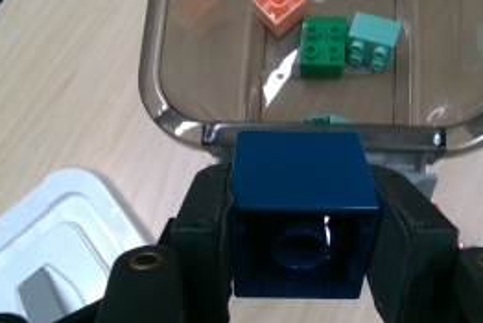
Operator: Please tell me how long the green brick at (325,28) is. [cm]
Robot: ~4.3 cm
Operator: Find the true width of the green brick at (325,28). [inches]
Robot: ~1.2 in
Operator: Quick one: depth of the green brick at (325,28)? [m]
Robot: ~0.289 m
